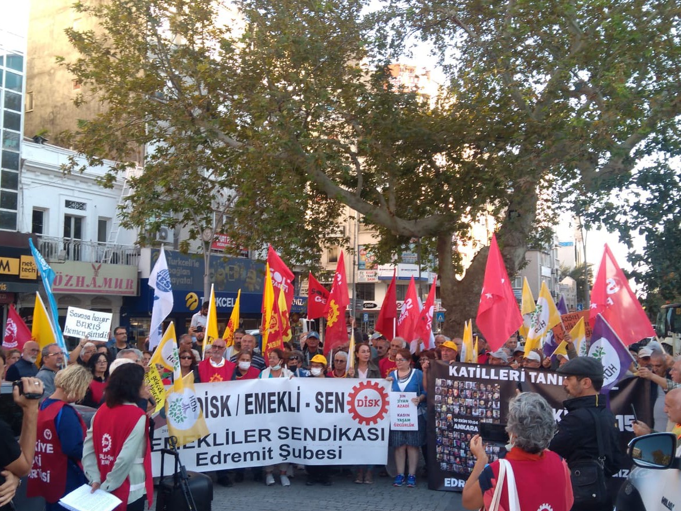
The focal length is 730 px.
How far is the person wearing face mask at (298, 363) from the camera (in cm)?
1010.2
